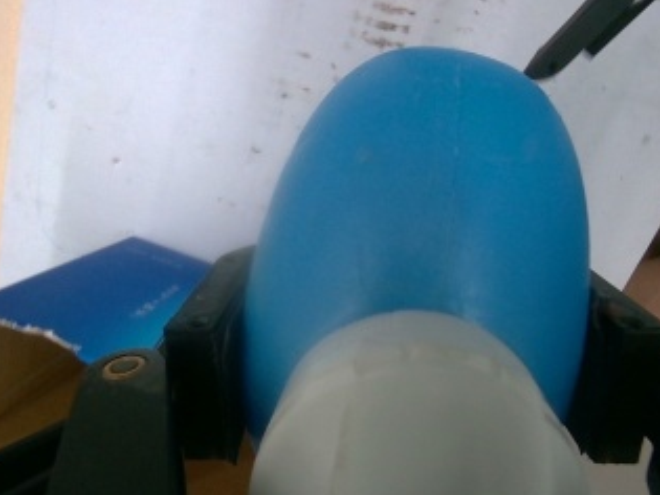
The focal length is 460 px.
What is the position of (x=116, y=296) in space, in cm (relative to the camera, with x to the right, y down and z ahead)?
(-13.7, 3.2, 29.6)

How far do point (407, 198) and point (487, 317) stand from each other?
0.022 meters

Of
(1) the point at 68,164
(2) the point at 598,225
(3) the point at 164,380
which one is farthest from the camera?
(1) the point at 68,164

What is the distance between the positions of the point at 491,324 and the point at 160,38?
0.354 meters

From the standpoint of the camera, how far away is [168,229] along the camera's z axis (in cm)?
38.7

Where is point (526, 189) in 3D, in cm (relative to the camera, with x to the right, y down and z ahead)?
(3.3, -1.0, 7.4)

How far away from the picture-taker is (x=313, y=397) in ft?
0.180

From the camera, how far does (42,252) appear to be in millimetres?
411

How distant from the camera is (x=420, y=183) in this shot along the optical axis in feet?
0.240

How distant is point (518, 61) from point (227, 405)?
31.8 centimetres

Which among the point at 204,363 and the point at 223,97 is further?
the point at 223,97

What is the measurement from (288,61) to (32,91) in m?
0.208

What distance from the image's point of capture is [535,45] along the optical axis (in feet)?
1.005

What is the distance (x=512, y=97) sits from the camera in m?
0.082

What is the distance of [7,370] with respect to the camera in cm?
29.5

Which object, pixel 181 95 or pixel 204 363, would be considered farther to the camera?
pixel 181 95

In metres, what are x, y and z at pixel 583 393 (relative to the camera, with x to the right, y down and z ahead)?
(0.045, 0.026, 0.079)

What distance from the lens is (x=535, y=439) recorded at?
0.050 meters

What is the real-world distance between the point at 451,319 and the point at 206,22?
1.113 ft

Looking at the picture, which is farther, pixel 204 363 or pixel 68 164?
pixel 68 164

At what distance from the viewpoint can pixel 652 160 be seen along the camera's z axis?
1.041 ft

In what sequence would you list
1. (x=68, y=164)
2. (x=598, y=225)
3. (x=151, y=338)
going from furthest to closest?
(x=68, y=164), (x=598, y=225), (x=151, y=338)
